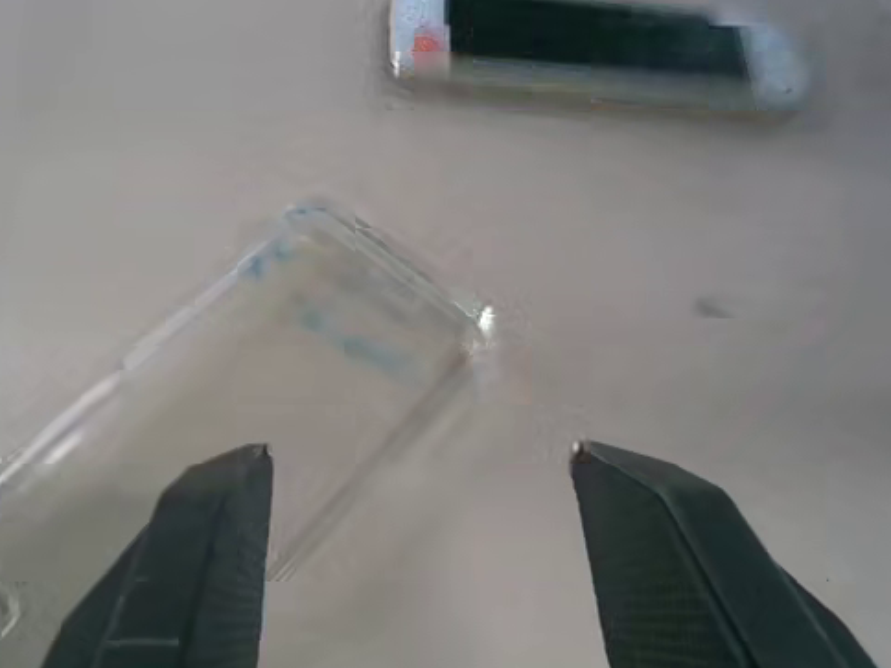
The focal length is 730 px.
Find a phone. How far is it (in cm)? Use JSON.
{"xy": [602, 52], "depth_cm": 21.4}
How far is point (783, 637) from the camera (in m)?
0.06
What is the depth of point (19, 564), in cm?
14.2
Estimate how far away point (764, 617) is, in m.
0.06
